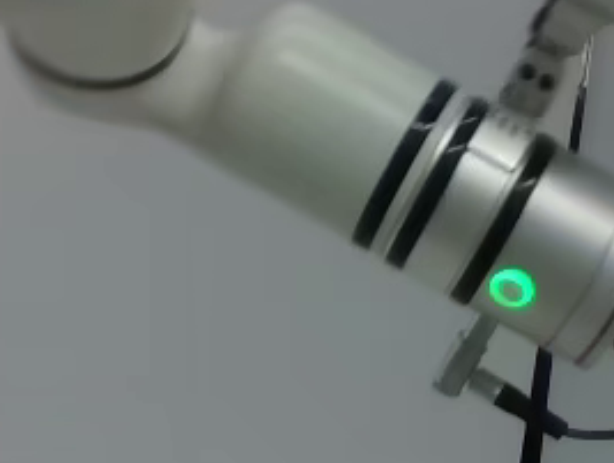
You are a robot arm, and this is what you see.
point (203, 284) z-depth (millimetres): 867
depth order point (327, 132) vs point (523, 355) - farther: point (523, 355)
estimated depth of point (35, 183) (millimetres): 825
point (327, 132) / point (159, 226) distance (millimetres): 429
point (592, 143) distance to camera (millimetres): 924
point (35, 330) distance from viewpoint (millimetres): 836
